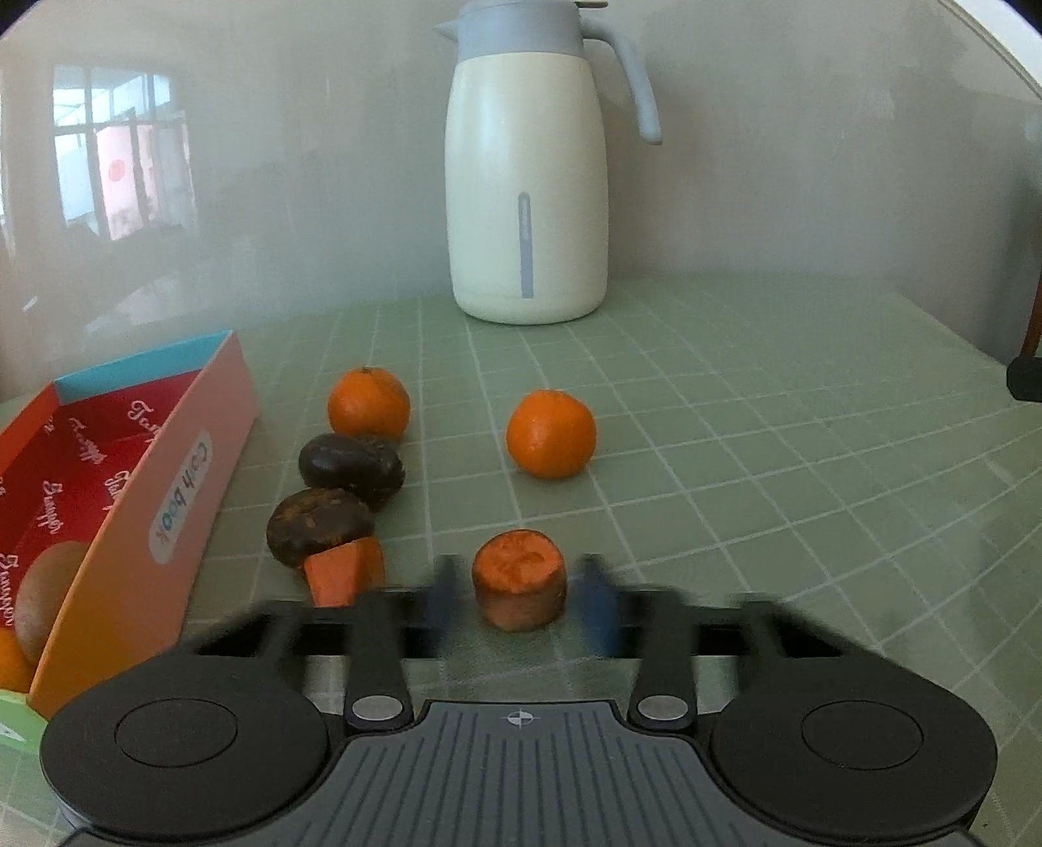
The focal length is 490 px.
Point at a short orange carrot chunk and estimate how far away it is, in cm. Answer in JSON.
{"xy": [519, 588], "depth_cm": 14.1}
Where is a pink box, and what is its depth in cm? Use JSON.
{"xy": [163, 482], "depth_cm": 15.0}
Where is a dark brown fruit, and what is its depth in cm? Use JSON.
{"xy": [318, 523], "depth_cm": 15.9}
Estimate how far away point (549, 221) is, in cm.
31.6
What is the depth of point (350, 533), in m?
0.16
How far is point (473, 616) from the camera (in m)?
0.16
